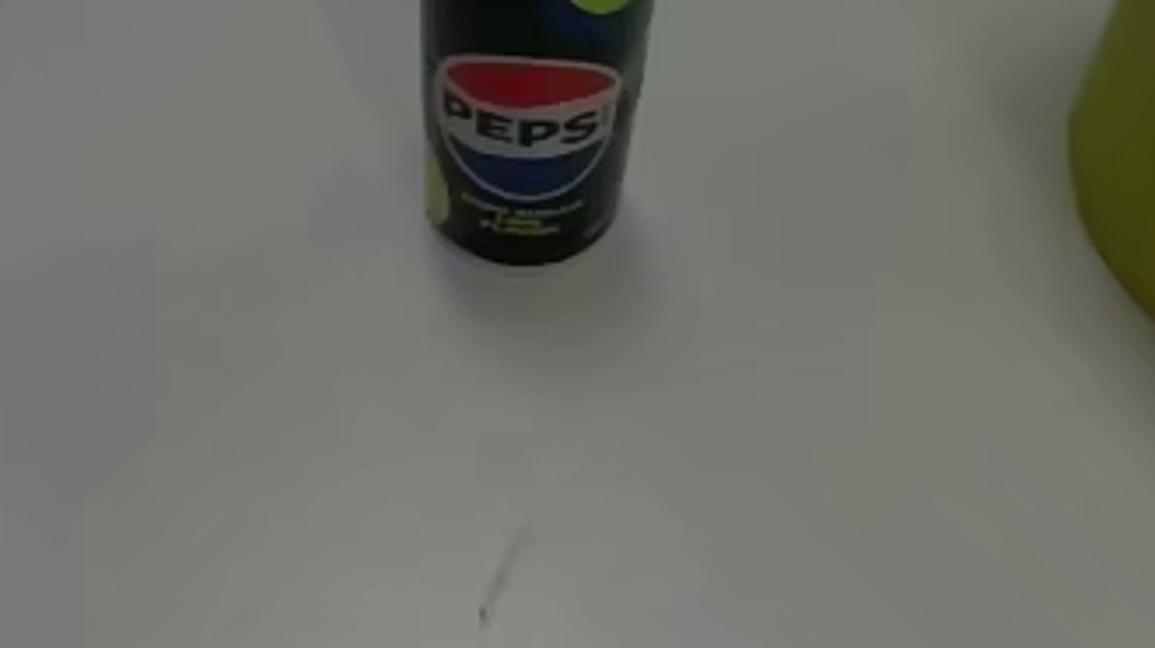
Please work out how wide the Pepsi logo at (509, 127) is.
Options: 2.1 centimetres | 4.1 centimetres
4.1 centimetres

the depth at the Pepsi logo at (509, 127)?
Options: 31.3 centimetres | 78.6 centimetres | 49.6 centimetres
31.3 centimetres

